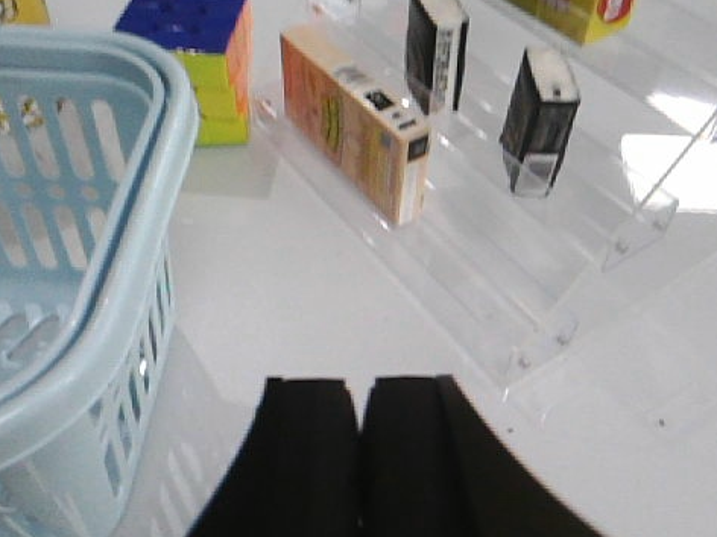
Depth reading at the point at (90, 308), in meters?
0.255 m.
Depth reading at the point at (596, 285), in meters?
0.511 m.
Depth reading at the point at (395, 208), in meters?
0.518 m.
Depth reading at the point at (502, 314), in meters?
0.491 m.
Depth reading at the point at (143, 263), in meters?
0.276 m.
